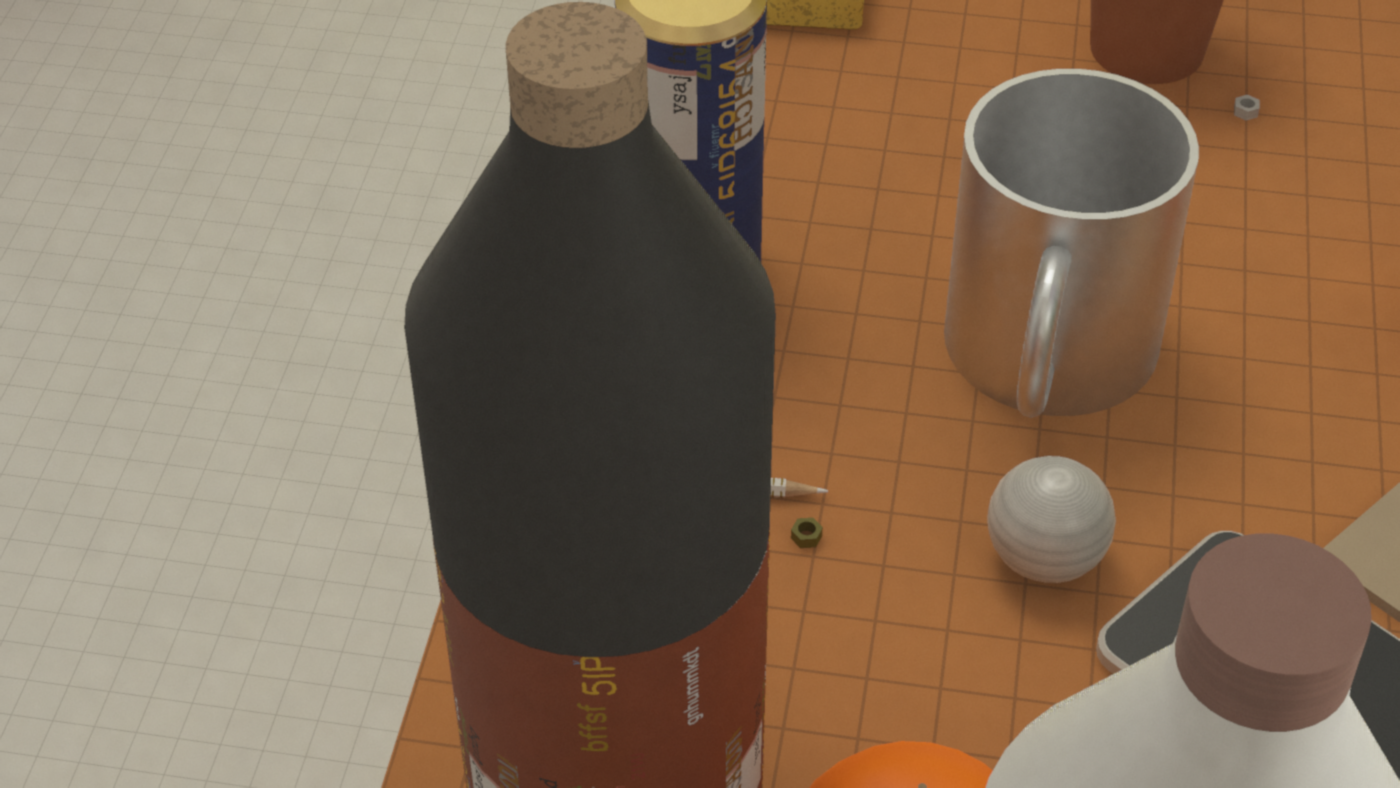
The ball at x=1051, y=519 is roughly 0.04 meters across.
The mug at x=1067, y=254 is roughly 0.08 meters across.
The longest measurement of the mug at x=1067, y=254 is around 0.13 meters.
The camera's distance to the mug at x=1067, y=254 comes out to 0.78 meters.
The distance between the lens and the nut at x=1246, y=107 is 0.96 meters.
